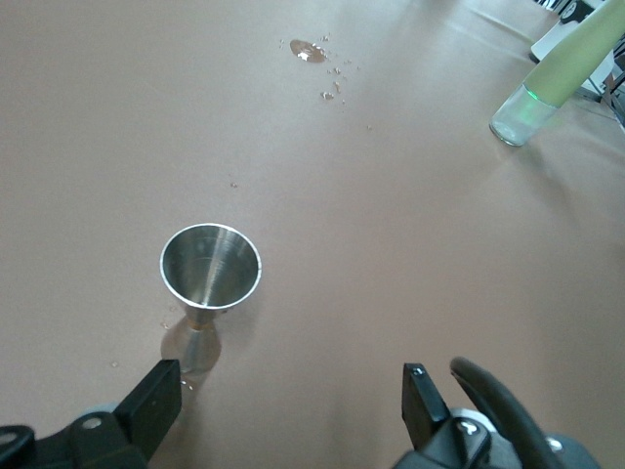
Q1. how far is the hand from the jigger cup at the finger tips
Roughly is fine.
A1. 9 centimeters

